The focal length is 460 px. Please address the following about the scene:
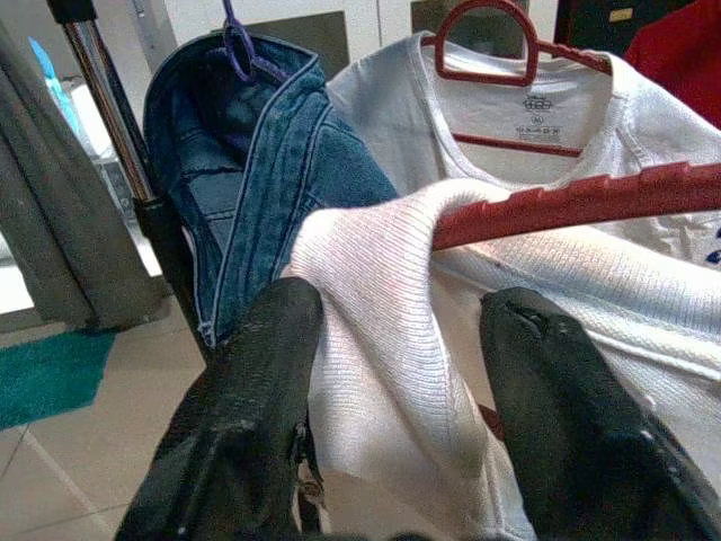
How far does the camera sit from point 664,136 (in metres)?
0.308

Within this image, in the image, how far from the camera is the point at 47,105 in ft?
3.526

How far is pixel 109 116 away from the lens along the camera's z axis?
0.311 m

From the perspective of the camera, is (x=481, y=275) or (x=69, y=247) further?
(x=69, y=247)

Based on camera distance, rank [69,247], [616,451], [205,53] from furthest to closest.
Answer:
[69,247], [205,53], [616,451]

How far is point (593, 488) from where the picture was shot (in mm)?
63

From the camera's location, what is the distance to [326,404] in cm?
10.7

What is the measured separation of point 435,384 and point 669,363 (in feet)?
0.165

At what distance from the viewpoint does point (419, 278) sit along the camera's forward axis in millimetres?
90

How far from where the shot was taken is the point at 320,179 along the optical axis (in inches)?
9.77

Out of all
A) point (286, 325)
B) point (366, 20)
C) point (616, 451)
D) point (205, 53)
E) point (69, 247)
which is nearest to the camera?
point (616, 451)

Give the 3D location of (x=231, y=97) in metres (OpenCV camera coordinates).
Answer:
(-0.101, -0.126, 0.339)

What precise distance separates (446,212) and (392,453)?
0.057 metres

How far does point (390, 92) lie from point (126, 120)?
20.7cm

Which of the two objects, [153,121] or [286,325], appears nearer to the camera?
[286,325]

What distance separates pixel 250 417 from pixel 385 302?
40 millimetres

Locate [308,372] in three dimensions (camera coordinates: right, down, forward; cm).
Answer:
(-1.2, 2.1, 9.2)

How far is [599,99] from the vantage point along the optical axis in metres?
0.319

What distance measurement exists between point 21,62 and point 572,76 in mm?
1210

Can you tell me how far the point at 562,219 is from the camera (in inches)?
3.08

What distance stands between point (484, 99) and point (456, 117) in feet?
0.085

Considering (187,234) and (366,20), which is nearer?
(187,234)

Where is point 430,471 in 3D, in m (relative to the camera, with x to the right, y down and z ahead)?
(0.014, 0.046, 0.103)
